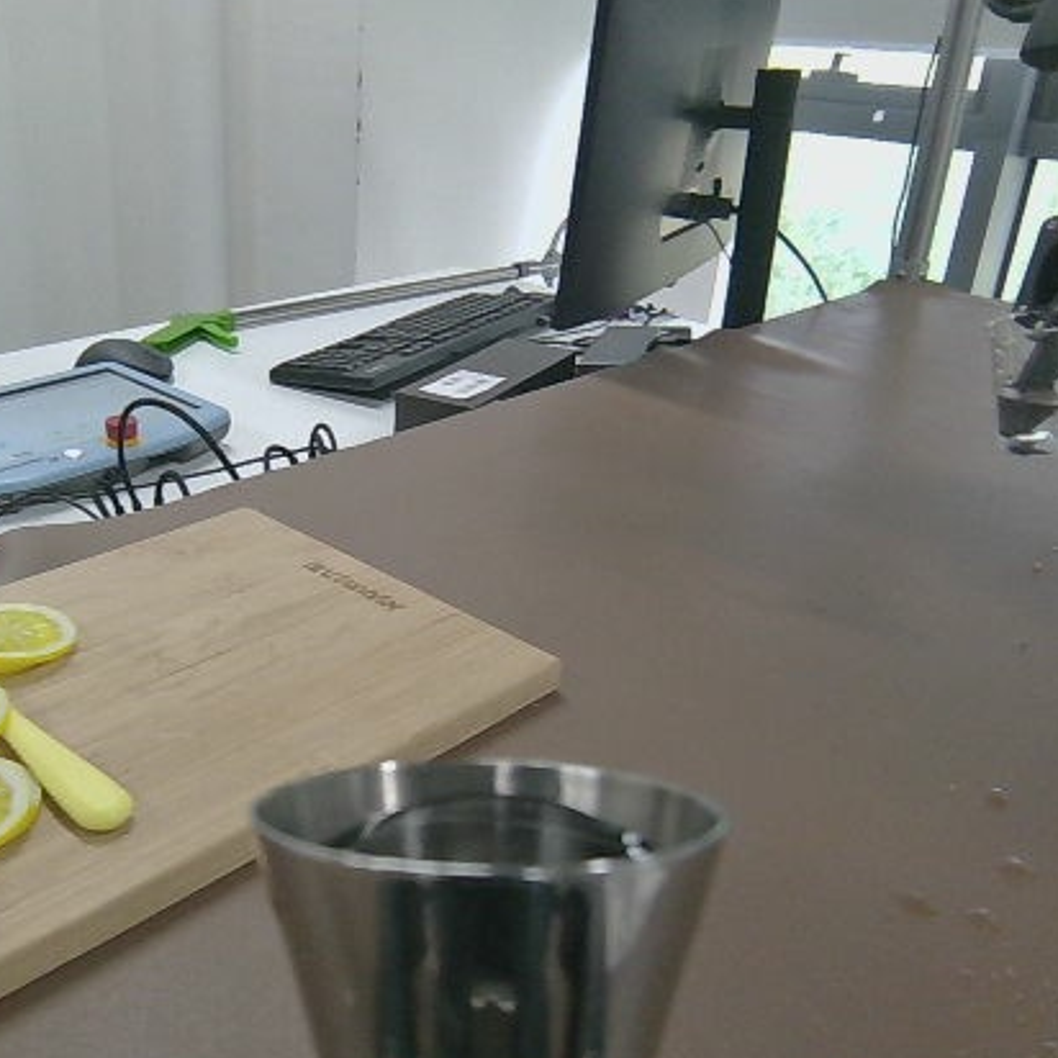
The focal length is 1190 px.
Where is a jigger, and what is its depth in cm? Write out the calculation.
Location: (486, 918)
Endpoints: (299, 986), (674, 986)
Apparent size = 674 - 299 = 375 px
Real size ≈ 4.3 cm
Depth = focal length * real size / apparent size = 1190 * 4.3 / 375 = 13.6 cm
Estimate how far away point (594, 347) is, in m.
1.279
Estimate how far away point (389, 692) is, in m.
0.528
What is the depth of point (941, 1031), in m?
0.385
